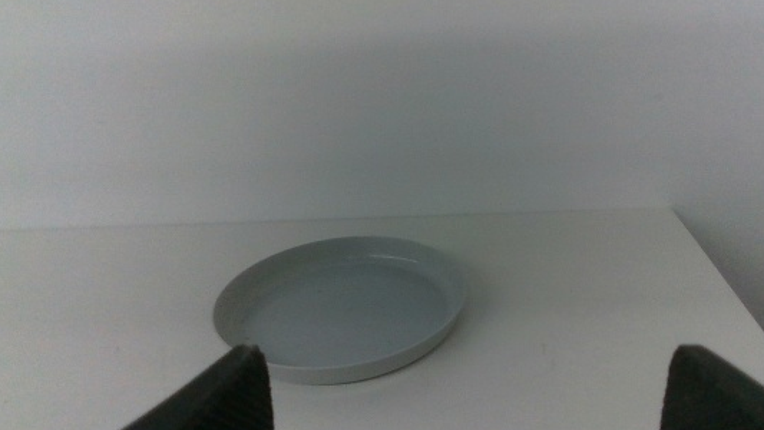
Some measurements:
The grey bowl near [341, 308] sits 38.4 cm from the gripper's fingertips.
